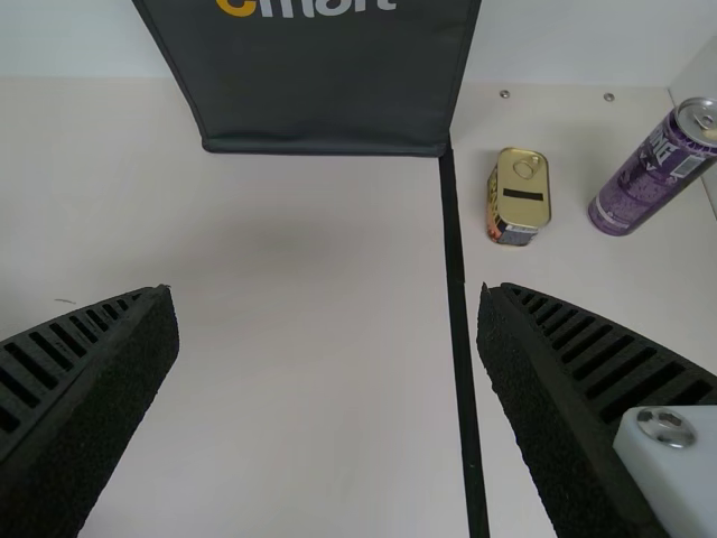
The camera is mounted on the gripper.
Prompt: If you measured from the camera, would the spot at (183, 126) or the spot at (335, 82) be closer?
A: the spot at (183, 126)
B: the spot at (335, 82)
Response: B

Prompt: Which one is more distant from the lens: the spot at (43, 24) or the spot at (540, 324)?
A: the spot at (540, 324)
B: the spot at (43, 24)
Response: B

Prompt: Is the spot at (558, 182) less than 800 mm away from where the picture was taken?
A: Yes
B: No
Response: A

Prompt: Checking: how far is the spot at (183, 126) from the spot at (378, 328)?
A: 358 mm
B: 173 mm
C: 742 mm
D: 1538 mm
Response: A

Prompt: Distance of the spot at (399, 432) from the lens?
A: 406 mm
B: 831 mm
Response: A

Prompt: Measure how far the spot at (540, 324) and the spot at (335, 82) are from each other.
A: 406 mm
B: 1628 mm
C: 813 mm
Response: A

